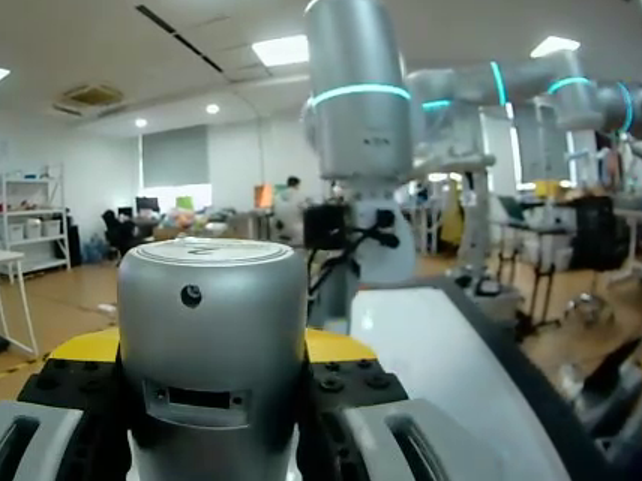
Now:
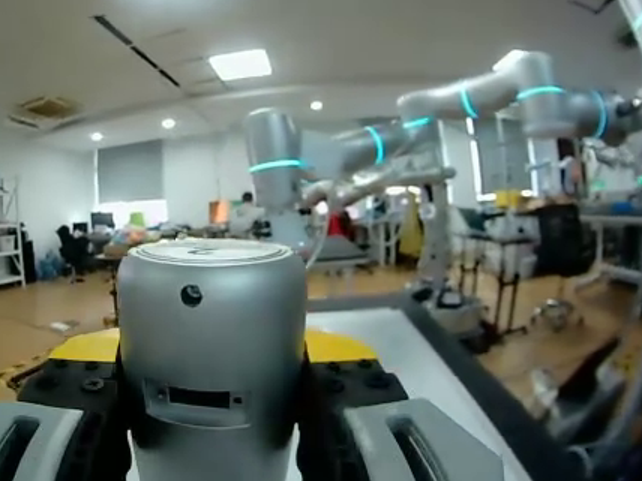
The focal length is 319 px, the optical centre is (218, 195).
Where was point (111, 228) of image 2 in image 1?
[157, 212]
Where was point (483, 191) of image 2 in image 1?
[523, 179]
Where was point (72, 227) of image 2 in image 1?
[117, 211]
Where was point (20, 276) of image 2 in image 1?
[65, 260]
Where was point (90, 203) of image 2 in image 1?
[135, 187]
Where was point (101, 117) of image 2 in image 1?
[145, 104]
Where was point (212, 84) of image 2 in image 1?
[255, 70]
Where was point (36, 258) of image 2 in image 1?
[81, 242]
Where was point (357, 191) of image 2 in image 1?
[400, 176]
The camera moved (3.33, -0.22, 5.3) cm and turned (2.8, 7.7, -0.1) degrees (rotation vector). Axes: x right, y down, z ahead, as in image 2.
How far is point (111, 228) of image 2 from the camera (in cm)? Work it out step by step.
Same point in image 1: (157, 212)
Lens distortion: small
With the camera's turn undone = (157, 212) rotated by (-2.8, -7.7, 0.1) degrees = (111, 228)
Parallax in x = 111 - 111 = 0 px, too small to triangulate
Depth ~ 574.1 cm
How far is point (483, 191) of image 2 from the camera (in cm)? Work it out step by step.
Same point in image 1: (523, 179)
Lens distortion: too large to triangulate
Depth ~ 430.9 cm
